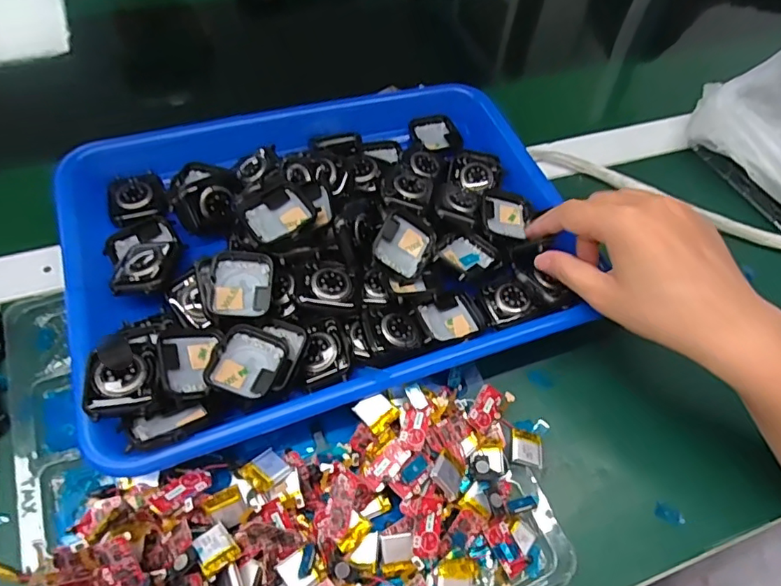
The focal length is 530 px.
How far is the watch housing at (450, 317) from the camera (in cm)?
33.6
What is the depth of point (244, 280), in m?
0.310
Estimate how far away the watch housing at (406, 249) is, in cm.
34.2
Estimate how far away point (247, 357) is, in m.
0.286
